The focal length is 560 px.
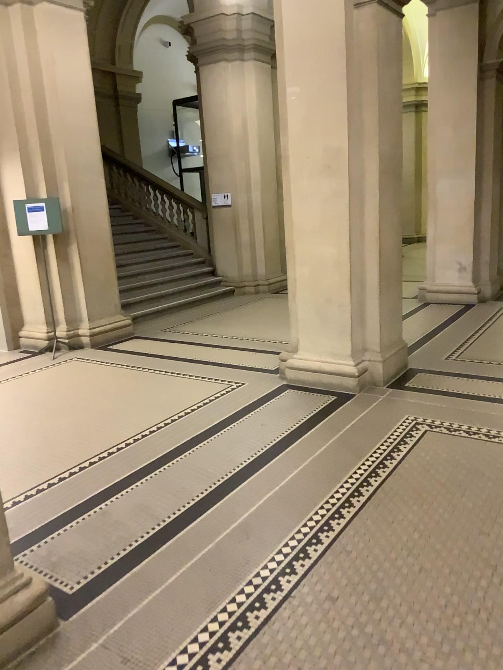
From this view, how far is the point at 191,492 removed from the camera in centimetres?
321

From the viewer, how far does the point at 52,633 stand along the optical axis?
2203 millimetres

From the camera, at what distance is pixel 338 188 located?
175 inches

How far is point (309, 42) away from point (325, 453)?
3.14 meters

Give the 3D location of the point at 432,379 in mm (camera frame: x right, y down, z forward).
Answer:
(1565, 447, 4781)

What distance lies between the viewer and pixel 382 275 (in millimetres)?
4695

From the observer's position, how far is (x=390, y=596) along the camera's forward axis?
2275mm

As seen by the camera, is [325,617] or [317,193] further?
[317,193]

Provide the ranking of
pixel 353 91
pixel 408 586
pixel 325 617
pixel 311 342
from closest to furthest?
pixel 325 617, pixel 408 586, pixel 353 91, pixel 311 342

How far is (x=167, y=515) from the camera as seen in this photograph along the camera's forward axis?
2982 millimetres

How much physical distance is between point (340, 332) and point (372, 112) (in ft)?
5.96

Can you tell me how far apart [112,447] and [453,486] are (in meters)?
2.24

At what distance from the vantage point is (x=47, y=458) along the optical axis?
3775 mm

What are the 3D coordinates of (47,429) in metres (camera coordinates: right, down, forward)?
(-1.56, 0.78, 4.27)

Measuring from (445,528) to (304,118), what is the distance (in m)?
3.24

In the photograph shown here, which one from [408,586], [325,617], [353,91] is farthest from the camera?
[353,91]

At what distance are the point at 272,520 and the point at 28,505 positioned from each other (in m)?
1.39

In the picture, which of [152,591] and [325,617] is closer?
[325,617]

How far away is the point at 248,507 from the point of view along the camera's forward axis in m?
3.01

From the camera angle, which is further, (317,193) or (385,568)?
(317,193)

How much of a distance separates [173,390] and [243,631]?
117 inches

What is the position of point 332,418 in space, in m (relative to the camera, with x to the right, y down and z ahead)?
(0.61, 0.68, 4.14)

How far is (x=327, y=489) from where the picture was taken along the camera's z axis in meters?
3.15
